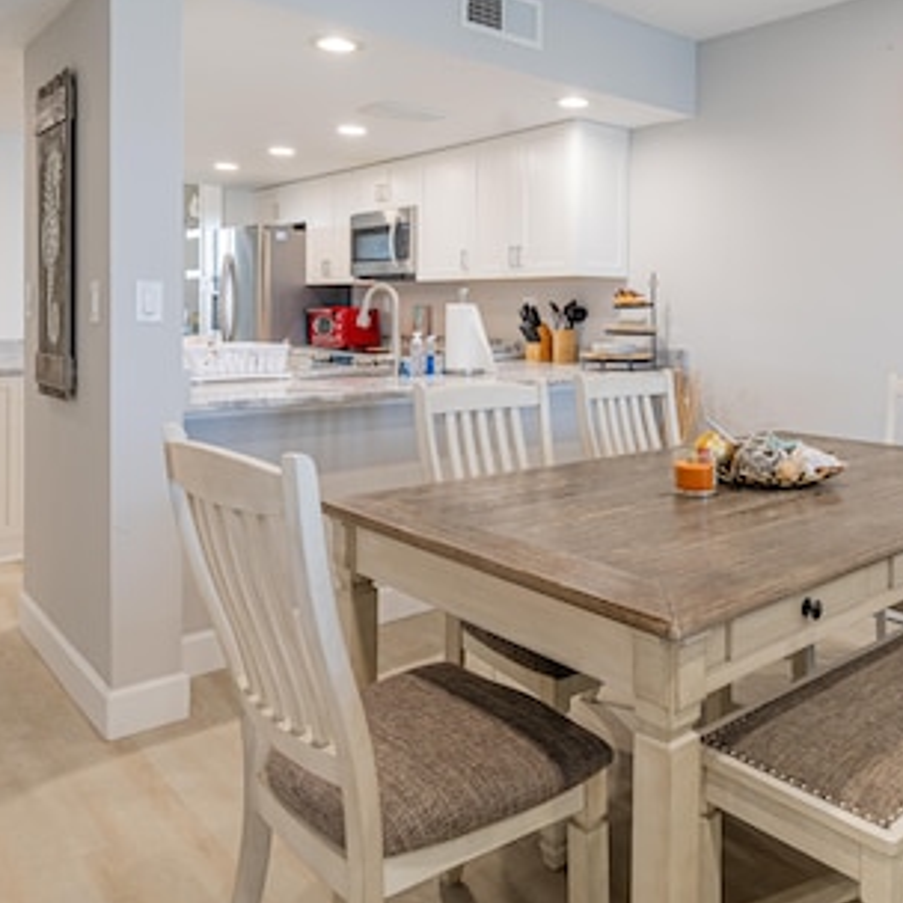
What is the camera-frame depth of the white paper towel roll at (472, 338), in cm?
378.3
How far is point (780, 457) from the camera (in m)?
2.095
